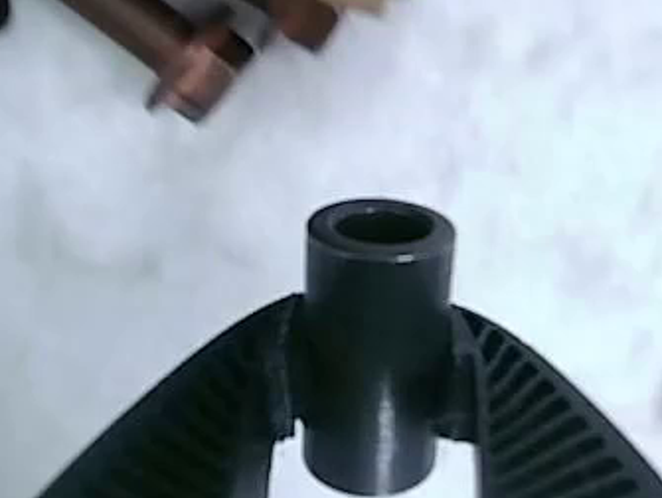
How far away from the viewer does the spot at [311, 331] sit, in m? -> 0.119 m
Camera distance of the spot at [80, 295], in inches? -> 6.7 in
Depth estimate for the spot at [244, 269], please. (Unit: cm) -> 16.5 cm
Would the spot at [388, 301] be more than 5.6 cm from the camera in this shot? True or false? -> true
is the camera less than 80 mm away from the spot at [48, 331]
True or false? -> false
